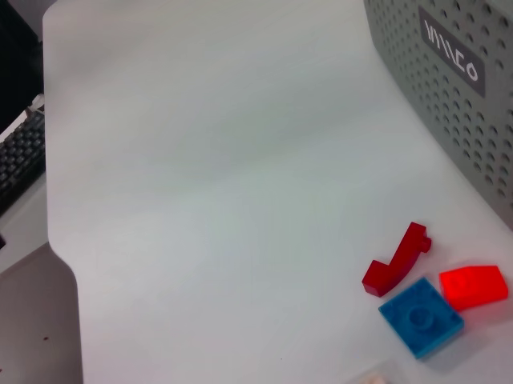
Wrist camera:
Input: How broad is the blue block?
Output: approx. 30 mm
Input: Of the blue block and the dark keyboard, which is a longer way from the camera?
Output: the dark keyboard
